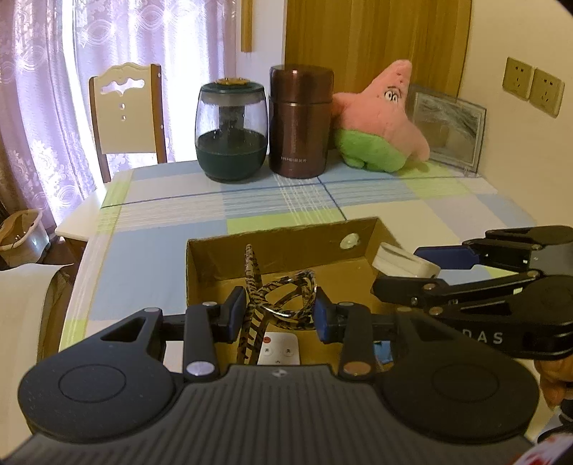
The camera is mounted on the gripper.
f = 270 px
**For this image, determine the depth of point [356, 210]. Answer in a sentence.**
Point [356, 210] has a depth from the camera of 403 mm.

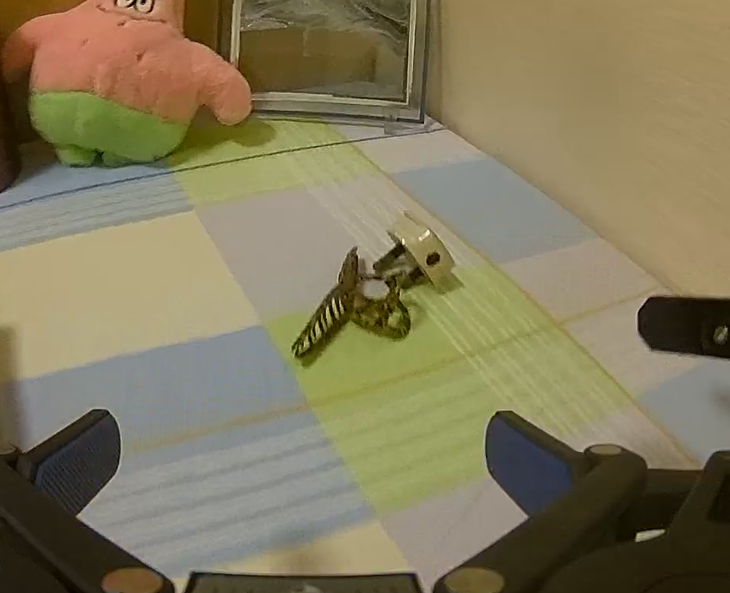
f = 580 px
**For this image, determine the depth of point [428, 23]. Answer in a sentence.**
Point [428, 23] has a depth from the camera of 541 mm.

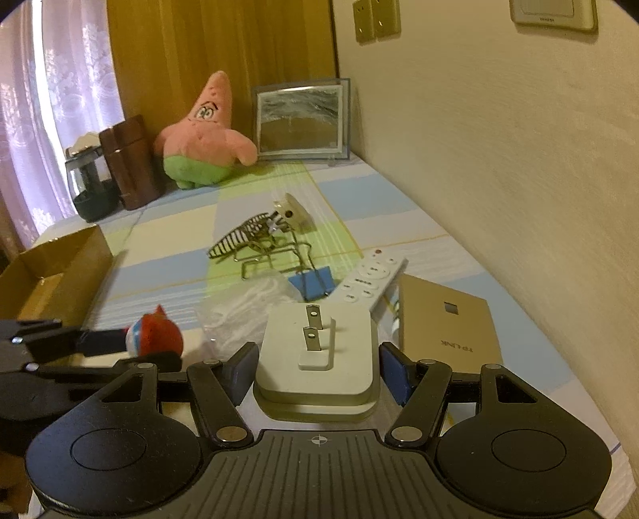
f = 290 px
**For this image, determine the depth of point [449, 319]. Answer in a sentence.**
Point [449, 319] has a depth from the camera of 210 mm.

